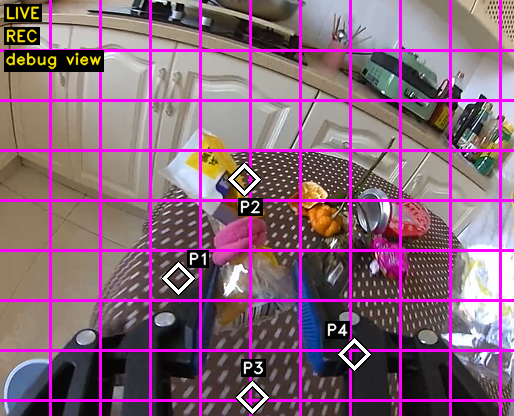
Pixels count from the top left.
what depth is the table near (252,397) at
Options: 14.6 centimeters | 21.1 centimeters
14.6 centimeters
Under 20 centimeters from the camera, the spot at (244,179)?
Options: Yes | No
No
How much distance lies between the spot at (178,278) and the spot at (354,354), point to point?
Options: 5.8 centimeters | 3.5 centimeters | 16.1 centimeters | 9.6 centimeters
16.1 centimeters
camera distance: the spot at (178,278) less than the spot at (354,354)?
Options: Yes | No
No
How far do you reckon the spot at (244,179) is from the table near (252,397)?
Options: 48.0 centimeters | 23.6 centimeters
23.6 centimeters
